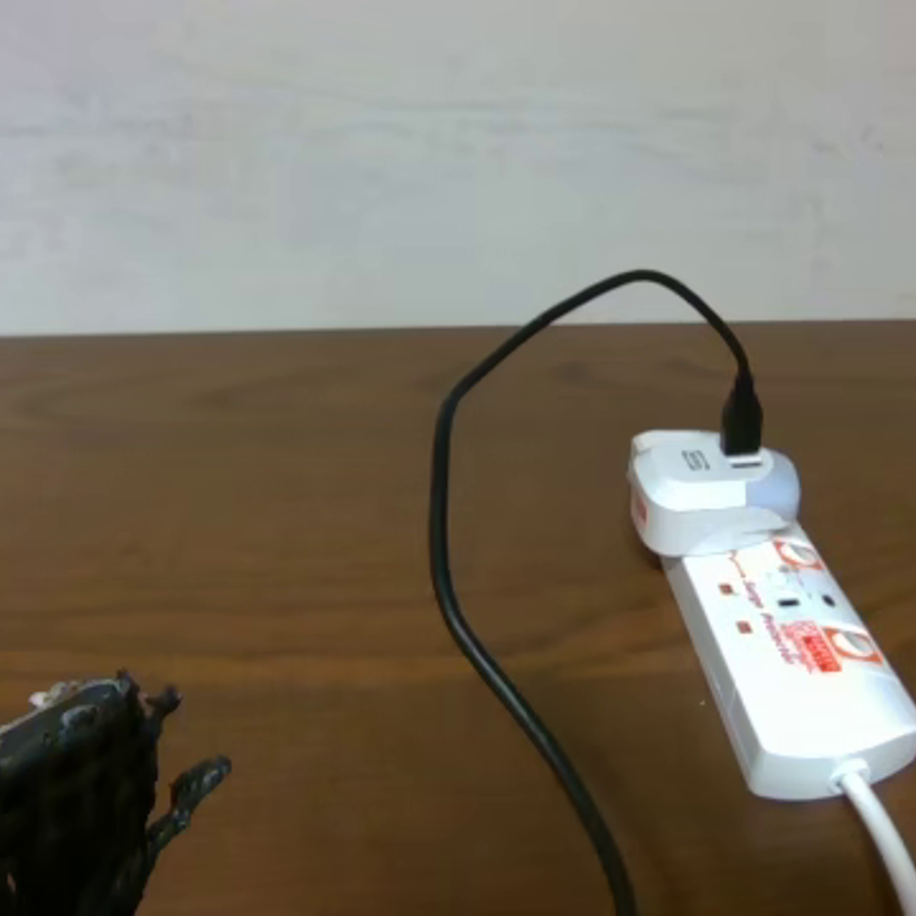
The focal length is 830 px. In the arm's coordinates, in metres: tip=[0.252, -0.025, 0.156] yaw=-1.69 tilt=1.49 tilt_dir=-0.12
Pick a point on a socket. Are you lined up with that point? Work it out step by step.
Socket: pixel (792, 647)
Spot straight below the gripper: below the image
Offset right in the image ~ 0.086 m
Offset up in the image ~ 0.157 m
Image right, in the arm's axes = (cos(yaw), sin(yaw)) = (cos(-1.69), sin(-1.69)) = (-0.119, -0.993)
Image up, in the arm's axes = (-sin(yaw), cos(yaw)) = (0.993, -0.119)
Move = offset right * image right + offset up * image up = 0.086 * (-0.119, -0.993) + 0.157 * (0.993, -0.119) = (0.146, -0.104) m
Target = tip + move = (0.252, -0.025) + (0.146, -0.104) = (0.398, -0.129) m
Distance to move = sqrt(0.146**2 + (-0.104)**2) = 0.179 m
Lined up (within 0.02 m)? 0.179 >= 0.02, so no
